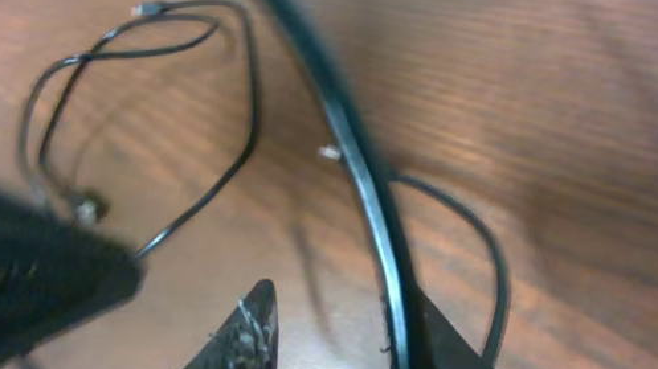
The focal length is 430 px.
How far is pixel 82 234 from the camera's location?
0.138m

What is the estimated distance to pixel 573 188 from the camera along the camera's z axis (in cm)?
20.0

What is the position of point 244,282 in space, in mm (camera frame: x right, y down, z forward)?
(-48, 56, 246)

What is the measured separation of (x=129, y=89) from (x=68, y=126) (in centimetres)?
6.4

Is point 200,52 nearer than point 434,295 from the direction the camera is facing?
No

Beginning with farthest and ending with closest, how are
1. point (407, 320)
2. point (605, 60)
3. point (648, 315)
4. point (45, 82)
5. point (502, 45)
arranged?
point (45, 82), point (502, 45), point (605, 60), point (648, 315), point (407, 320)

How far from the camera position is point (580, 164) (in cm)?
20.1

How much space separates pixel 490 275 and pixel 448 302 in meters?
0.023

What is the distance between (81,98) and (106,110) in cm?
3.6

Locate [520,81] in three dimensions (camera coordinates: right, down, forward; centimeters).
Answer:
(10.0, -5.4, 22.2)

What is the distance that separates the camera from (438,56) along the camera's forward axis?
0.243 meters

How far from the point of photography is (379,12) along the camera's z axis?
10.48 inches

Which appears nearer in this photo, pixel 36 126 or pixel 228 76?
pixel 228 76

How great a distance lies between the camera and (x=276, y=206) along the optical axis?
0.253m

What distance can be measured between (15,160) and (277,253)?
0.268 meters

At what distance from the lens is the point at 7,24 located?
0.426 m

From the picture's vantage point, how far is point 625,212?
0.190 metres

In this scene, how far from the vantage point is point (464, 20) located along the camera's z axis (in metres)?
0.244

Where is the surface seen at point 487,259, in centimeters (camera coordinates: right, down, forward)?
(7.4, 3.5, 20.4)

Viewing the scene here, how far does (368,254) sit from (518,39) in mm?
141

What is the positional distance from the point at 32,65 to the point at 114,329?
27.4 centimetres

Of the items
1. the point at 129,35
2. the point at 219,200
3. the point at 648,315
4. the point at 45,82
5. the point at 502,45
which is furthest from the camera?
the point at 45,82

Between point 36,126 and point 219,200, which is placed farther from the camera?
point 36,126
